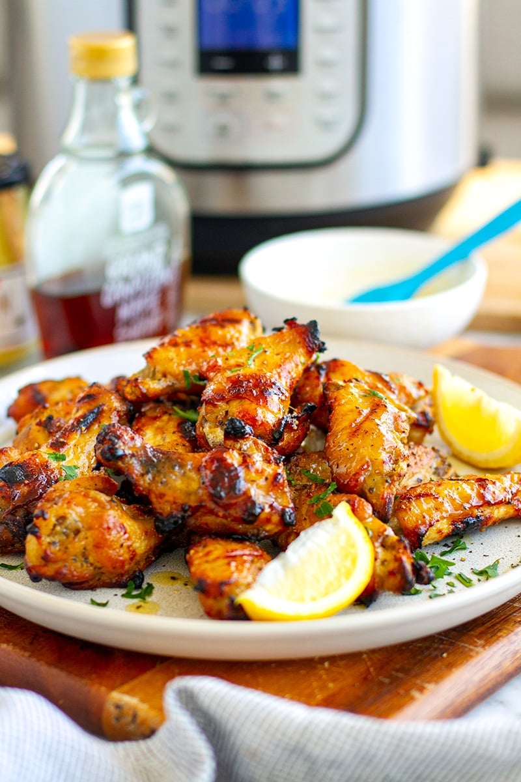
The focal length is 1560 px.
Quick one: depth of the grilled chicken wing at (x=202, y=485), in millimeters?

645 mm

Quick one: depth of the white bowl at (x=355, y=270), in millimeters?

968 mm

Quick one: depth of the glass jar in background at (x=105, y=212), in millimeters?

916 mm

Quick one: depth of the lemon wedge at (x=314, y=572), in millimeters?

631 mm

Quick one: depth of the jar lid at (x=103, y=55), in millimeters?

864 mm

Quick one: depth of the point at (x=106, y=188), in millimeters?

912 mm

